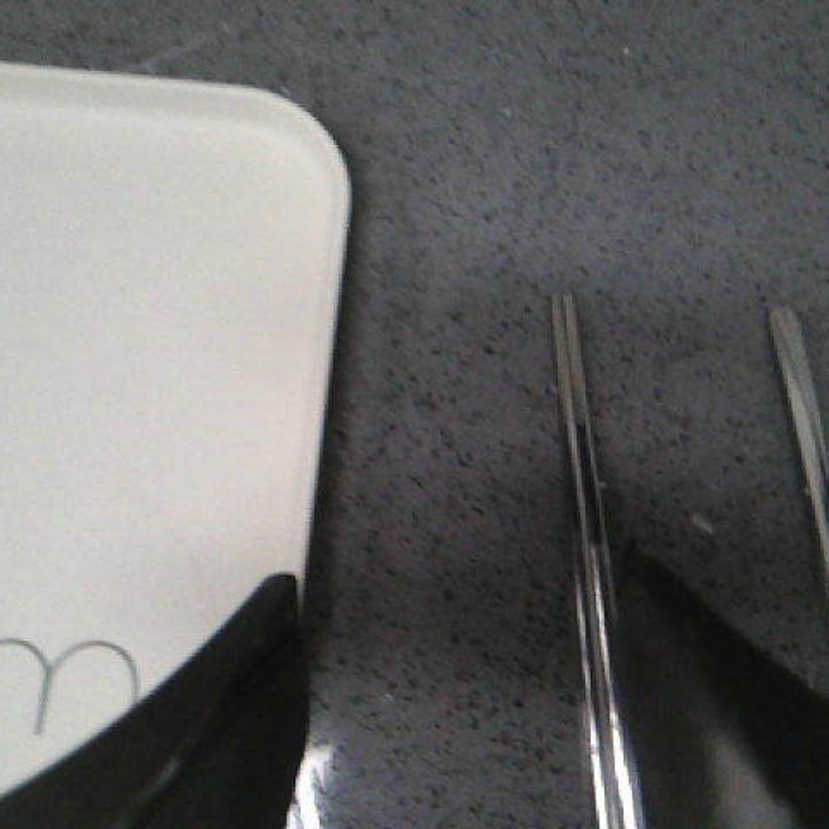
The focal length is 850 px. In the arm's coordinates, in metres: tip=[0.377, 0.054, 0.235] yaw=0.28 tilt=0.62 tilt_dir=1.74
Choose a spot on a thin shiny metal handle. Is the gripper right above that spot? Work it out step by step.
Thin shiny metal handle: pixel (617, 793)
Where the gripper would land: (433, 622)
Error right in the picture: about 0.049 m
Error up in the picture: about -0.044 m
Picture right, in the arm's axes = (cos(yaw), sin(yaw)) = (cos(0.28), sin(0.28)) = (0.961, 0.276)
Picture up, in the arm's axes = (-sin(yaw), cos(yaw)) = (-0.276, 0.961)
Move = error right * picture right + error up * picture up = 0.049 * (0.961, 0.276) + (-0.044) * (-0.276, 0.961) = (0.059, -0.029) m
New position = tip + move = (0.377, 0.054) + (0.059, -0.029) = (0.436, 0.025) m
Distance to move = sqrt(0.059^2 + (-0.029)^2) = 0.066 m
Lined up (within 0.02 m)? 0.066 >= 0.02, so no
